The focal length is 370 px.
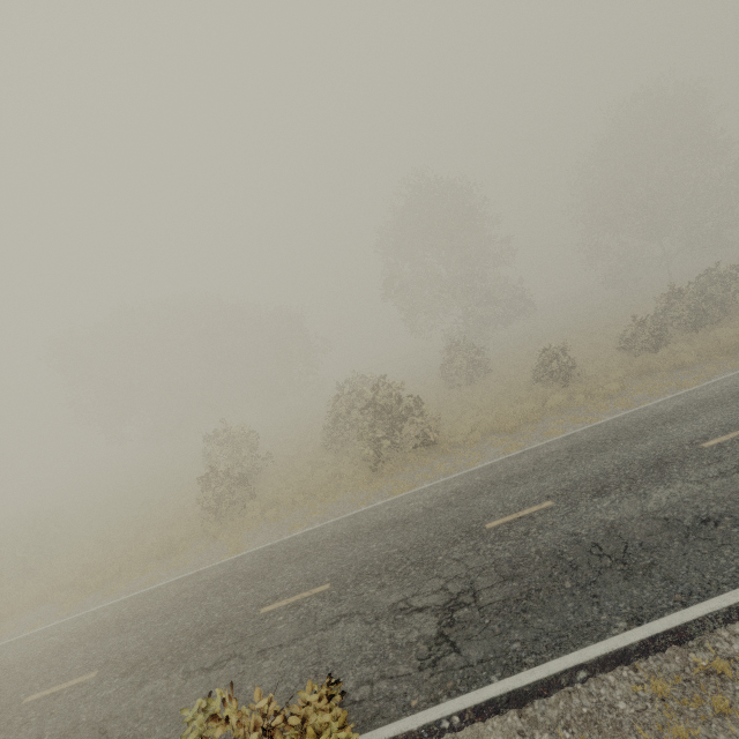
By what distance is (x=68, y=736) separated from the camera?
23.8 ft

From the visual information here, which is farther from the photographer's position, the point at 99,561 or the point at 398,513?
the point at 99,561

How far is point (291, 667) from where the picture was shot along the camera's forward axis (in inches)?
276

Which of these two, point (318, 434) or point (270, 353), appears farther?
point (270, 353)

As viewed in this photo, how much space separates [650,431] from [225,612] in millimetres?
12812

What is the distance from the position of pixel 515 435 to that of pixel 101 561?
58.2 feet

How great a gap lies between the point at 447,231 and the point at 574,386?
19326 mm

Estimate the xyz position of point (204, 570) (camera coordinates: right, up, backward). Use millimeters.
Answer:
(-5417, -6633, -12164)

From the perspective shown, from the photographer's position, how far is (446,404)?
2195 cm

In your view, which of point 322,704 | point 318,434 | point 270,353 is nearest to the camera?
point 322,704

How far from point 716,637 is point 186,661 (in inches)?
385

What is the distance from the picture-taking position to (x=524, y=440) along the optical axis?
13.9 meters

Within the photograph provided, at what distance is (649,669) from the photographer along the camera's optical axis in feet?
16.9

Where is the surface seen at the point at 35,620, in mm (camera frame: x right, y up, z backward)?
(-12037, -9043, -13305)

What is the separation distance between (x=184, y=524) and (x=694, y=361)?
933 inches

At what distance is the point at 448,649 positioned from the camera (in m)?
6.31

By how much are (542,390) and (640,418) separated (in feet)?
19.2

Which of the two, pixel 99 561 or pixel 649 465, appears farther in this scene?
pixel 99 561

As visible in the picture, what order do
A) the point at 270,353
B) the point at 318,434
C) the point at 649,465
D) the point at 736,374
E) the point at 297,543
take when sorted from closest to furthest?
the point at 649,465 < the point at 297,543 < the point at 736,374 < the point at 318,434 < the point at 270,353

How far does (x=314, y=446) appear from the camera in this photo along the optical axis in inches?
931
